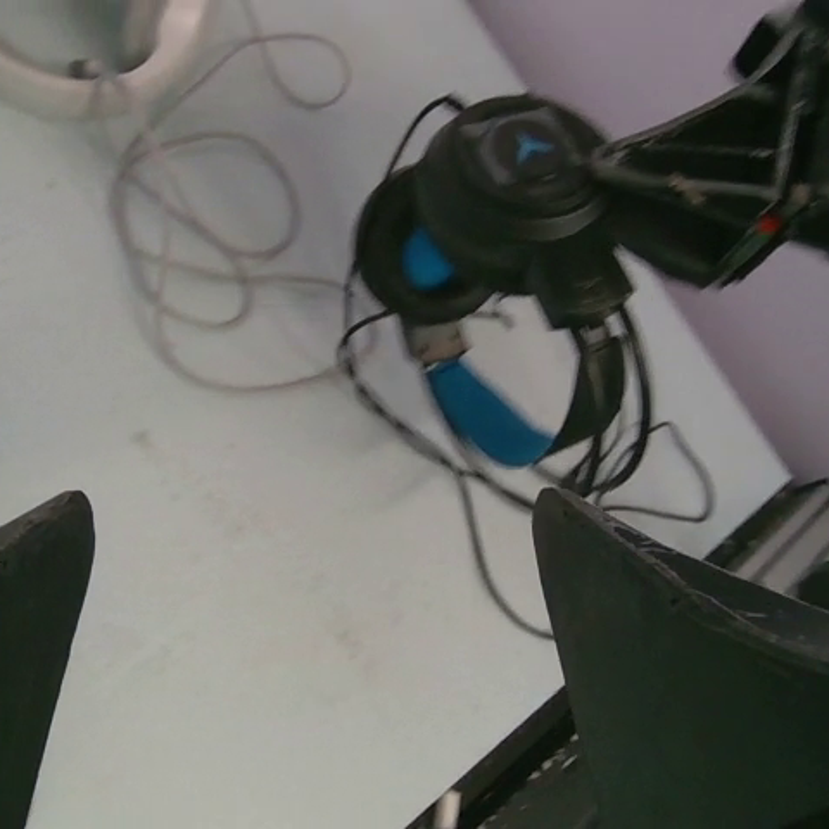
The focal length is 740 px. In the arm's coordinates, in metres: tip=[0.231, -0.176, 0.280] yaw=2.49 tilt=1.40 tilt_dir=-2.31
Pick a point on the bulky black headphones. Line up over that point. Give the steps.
Bulky black headphones: pixel (479, 228)
Going straight down, the gripper lands at: (74, 689)
Gap right in the image ~ 0.126 m
Gap up in the image ~ 0.191 m
Image right, in the arm's axes = (cos(yaw), sin(yaw)) = (cos(2.49), sin(2.49)) = (-0.795, 0.606)
Image up, in the arm's axes = (-sin(yaw), cos(yaw)) = (-0.606, -0.795)
Move = gap right * image right + gap up * image up = 0.126 * (-0.795, 0.606) + 0.191 * (-0.606, -0.795) = (-0.216, -0.075) m
Target = tip + move = (0.231, -0.176) + (-0.216, -0.075) = (0.015, -0.251) m
Distance to move = sqrt((-0.216)**2 + (-0.075)**2) = 0.229 m
Already lined up (within 0.02 m)? 0.229 >= 0.02, so no
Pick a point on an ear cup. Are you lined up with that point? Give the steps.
Ear cup: pixel (429, 301)
Going straight down, the gripper lands at: (74, 689)
Gap right in the image ~ 0.147 m
Gap up in the image ~ 0.206 m
Image right, in the arm's axes = (cos(yaw), sin(yaw)) = (cos(2.49), sin(2.49)) = (-0.795, 0.606)
Image up, in the arm's axes = (-sin(yaw), cos(yaw)) = (-0.606, -0.795)
Move = gap right * image right + gap up * image up = 0.147 * (-0.795, 0.606) + 0.206 * (-0.606, -0.795) = (-0.242, -0.075) m
Target = tip + move = (0.231, -0.176) + (-0.242, -0.075) = (-0.011, -0.251) m
Distance to move = sqrt((-0.242)**2 + (-0.075)**2) = 0.253 m
Lined up (within 0.02 m)? 0.253 >= 0.02, so no
